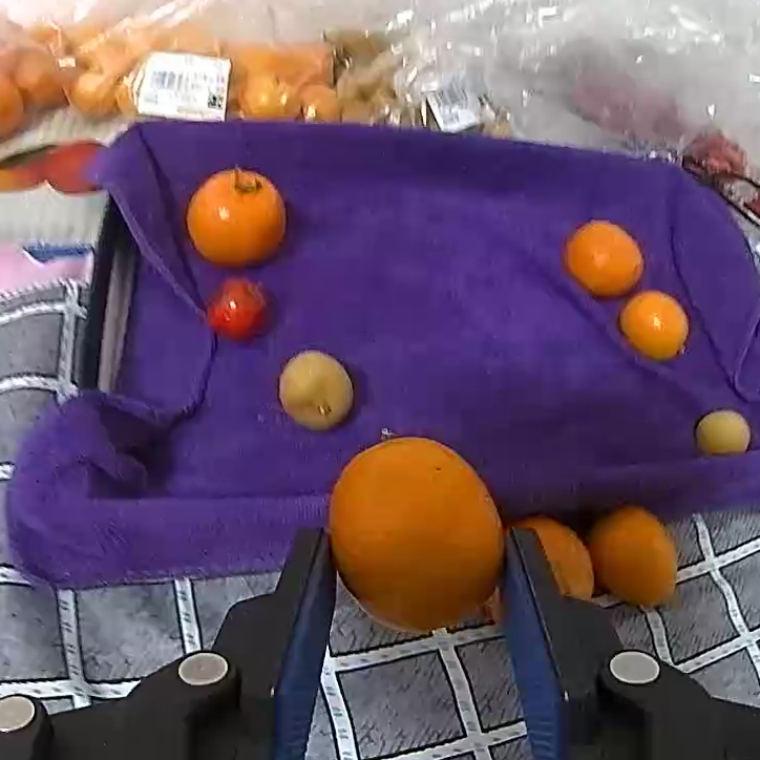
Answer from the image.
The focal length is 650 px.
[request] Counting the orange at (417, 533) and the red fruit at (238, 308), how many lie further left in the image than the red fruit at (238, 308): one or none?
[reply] None
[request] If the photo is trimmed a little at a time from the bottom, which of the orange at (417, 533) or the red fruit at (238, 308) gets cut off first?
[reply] The orange
